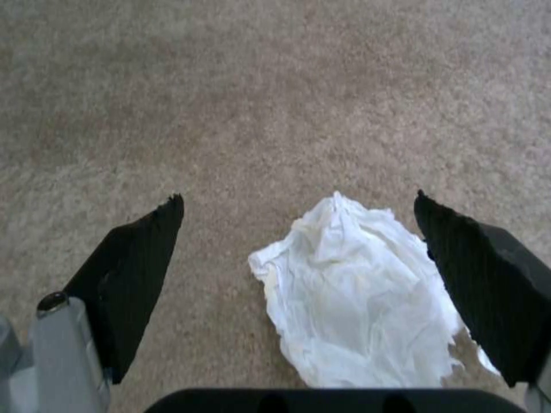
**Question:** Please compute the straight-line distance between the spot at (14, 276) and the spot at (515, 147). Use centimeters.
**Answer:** About 33.9cm.

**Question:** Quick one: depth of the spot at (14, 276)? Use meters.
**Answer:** About 0.172m.

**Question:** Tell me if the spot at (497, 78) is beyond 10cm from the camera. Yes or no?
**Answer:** Yes.

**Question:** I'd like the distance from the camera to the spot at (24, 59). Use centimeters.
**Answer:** About 27.5cm.

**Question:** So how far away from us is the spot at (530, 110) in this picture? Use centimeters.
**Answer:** About 21.4cm.

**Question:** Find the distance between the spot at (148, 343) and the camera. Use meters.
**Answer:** About 0.150m.

